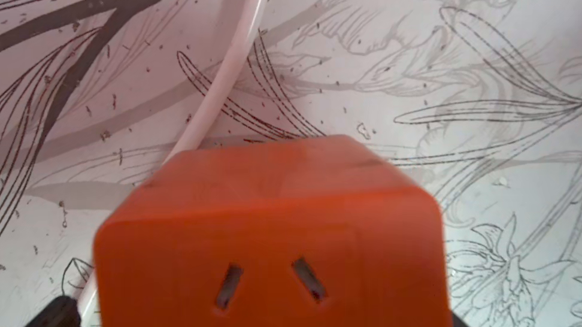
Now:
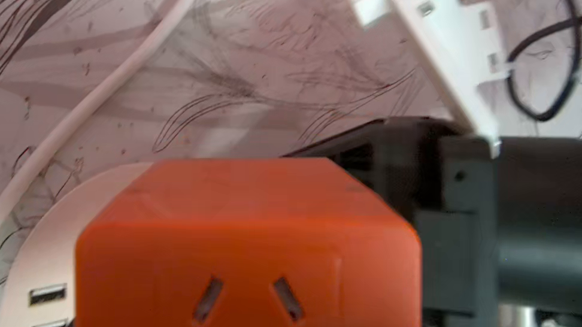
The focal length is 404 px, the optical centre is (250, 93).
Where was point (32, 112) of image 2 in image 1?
[69, 219]
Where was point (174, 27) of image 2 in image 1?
[221, 80]
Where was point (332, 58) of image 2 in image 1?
[476, 76]
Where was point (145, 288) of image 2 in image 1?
moved
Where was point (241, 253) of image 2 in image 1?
moved
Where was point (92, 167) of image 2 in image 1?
hidden
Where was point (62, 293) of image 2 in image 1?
out of view
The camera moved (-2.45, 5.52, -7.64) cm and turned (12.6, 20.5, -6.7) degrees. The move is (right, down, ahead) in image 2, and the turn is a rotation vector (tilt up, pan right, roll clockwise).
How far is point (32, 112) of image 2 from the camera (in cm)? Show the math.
Same point in image 1: (69, 219)
Lens distortion: small, but non-square pixels can throw off triangulation
Depth by eye ~ 18.5 cm
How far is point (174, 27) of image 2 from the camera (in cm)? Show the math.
Same point in image 1: (221, 80)
Lens distortion: small
Corrected for the turn = (221, 80) rotated by (-12.6, -20.5, 6.7) degrees = (59, 161)
Shift in y = 161 - 27 = 134 px
Pixels from centre = 161 - 93 = 68 px
Depth = (focal length * move down - pixels from centre * move ahead) / shift = (404 * 5.52 - 68 * (-7.64)) / 134 = (2230.08 - (-519.52)) / 134 = 2749.6 / 134 = 20.5 cm
